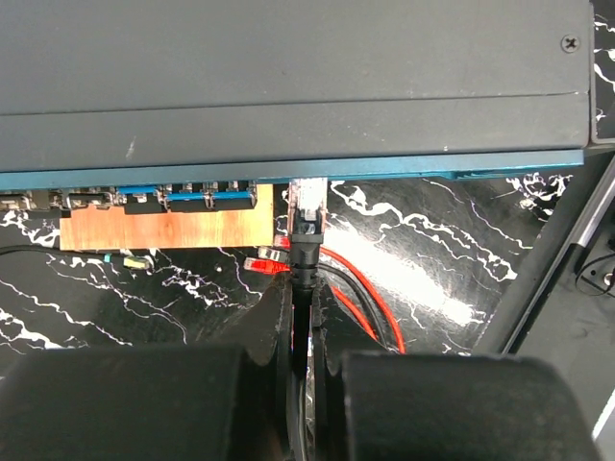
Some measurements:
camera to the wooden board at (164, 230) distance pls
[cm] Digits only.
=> 39.3
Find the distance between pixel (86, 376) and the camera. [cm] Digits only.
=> 3.2
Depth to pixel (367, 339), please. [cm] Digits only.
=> 8.2
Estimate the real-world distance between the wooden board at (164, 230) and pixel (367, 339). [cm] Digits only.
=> 35.3
